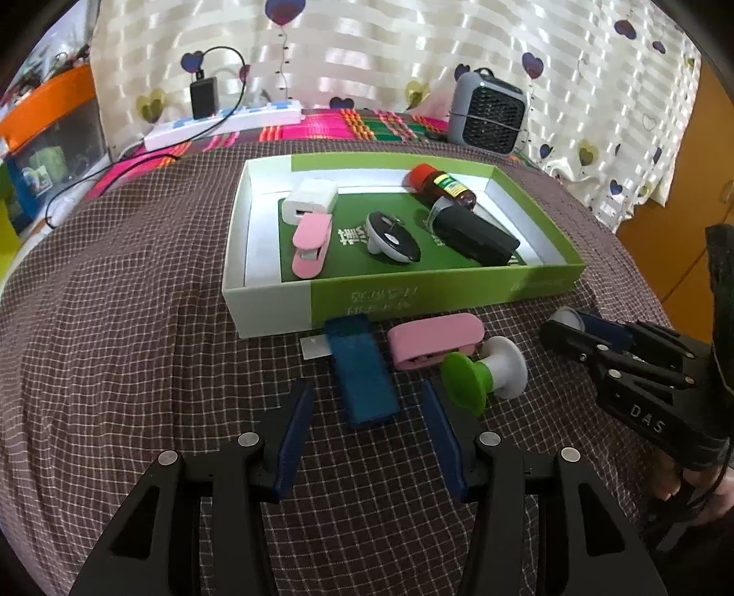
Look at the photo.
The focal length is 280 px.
Would a hand coming straight in from the left edge of the frame pass the green-and-white spool at (486, 372)'s horizontal position before reaching the blue USB stick at (363, 372)'s? Answer in JSON. -> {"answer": "no"}
If a visual-servo error is the power strip at (230, 123)'s pixel position minus the blue USB stick at (363, 372)'s, does the x part of that error point left or right? Answer in JSON. -> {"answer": "left"}
Making a collage where they overlap and the real depth order is kept, which of the power strip at (230, 123) or the white charger at (310, 203) goes in front? Answer in JSON. -> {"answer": "the white charger"}
Stitching this image onto the right end of a panorama, would the green-and-white spool at (486, 372) sit nearer the stitch line than the far edge? Answer in JSON. -> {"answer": "no"}
To push the pink clip at (436, 339) toward the white charger at (310, 203), should I put my hand on the right or left side of the pink clip at (436, 339), as seen from the camera? Answer in JSON. -> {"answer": "right"}
Slicing the image top to bottom at a point between the pink clip at (436, 339) and the white charger at (310, 203), would the pink clip at (436, 339) be in the left or right half? Answer in JSON. -> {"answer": "right"}
